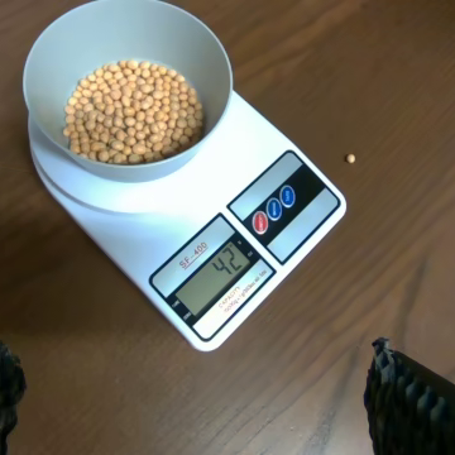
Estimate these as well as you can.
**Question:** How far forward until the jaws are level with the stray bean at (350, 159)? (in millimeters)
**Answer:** 247

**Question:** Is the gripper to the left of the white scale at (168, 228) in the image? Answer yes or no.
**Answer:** no

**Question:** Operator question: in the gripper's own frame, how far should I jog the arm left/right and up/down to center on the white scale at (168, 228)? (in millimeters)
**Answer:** 19 left and 48 down

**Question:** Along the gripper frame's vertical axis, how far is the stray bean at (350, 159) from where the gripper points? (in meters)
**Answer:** 0.02 down

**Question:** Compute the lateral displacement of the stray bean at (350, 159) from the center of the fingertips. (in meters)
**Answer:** 0.12 right

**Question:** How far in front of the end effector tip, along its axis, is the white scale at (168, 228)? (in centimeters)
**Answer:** 17

